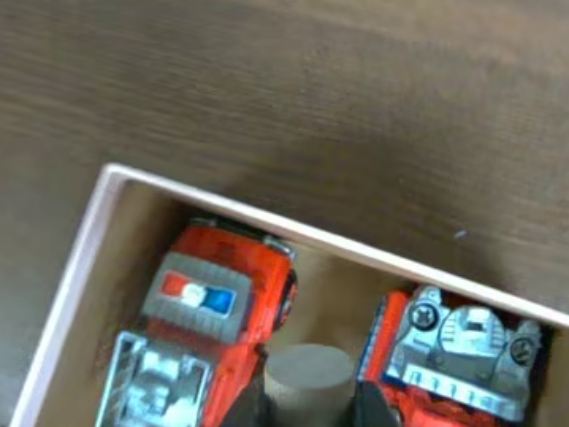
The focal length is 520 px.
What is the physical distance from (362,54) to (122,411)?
21.6 centimetres

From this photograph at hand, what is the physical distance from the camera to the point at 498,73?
0.277 metres

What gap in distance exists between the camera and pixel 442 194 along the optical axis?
10.70 inches

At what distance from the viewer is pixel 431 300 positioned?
207 millimetres

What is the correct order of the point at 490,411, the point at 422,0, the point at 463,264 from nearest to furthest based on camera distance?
the point at 490,411 < the point at 463,264 < the point at 422,0

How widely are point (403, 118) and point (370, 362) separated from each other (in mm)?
131

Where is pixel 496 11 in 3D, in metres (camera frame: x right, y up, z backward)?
(0.117, 0.111, -0.282)

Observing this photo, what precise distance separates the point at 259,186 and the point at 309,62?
7.6 cm

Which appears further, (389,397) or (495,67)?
(495,67)

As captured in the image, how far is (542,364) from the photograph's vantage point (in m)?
0.209

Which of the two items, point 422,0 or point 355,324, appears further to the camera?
point 422,0

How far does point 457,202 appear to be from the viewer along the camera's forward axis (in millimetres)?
270

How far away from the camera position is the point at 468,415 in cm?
19.7

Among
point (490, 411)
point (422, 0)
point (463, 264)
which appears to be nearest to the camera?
point (490, 411)

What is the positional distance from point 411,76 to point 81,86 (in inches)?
7.52

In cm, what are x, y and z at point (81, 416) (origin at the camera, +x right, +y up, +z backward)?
(-8.8, -8.8, -22.1)

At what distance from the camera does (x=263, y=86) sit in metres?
0.293

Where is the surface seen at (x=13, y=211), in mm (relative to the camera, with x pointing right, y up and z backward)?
(-157, 1, -300)

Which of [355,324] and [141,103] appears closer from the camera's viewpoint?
[355,324]

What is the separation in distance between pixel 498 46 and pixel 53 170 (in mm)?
261

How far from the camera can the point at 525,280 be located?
0.261m

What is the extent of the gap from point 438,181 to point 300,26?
0.118 metres

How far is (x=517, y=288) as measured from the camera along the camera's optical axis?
0.261 m
